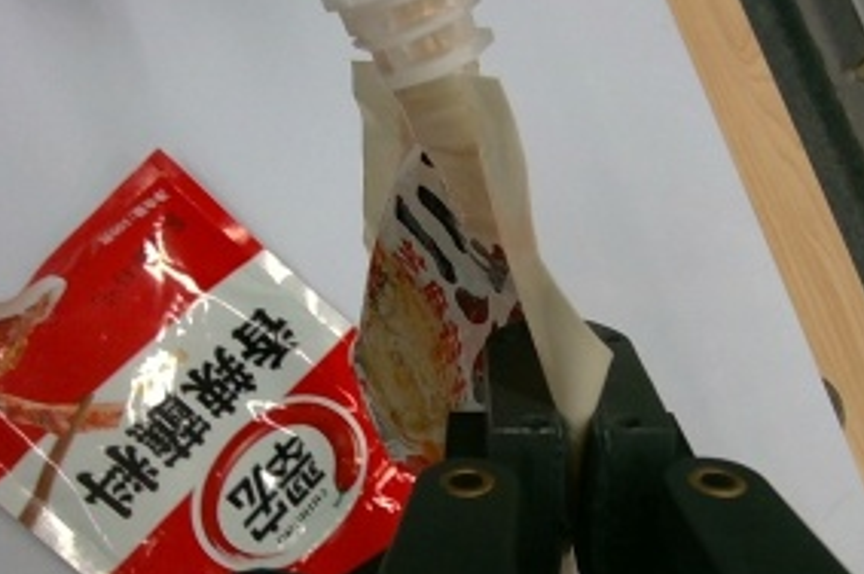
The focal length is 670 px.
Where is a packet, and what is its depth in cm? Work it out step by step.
Location: (135, 398)
Edges: (56, 551), (304, 281)
Size in pixels = sqrt((304 - 56)^2 + (551 - 281)^2) = 367 px
Actual size: about 15.4 cm
Depth = focal length * actual size / size in pixels = 670 * 15.4 / 367 = 28.1 cm
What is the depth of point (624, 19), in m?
0.440
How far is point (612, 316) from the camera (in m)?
0.382
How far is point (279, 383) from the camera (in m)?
0.311
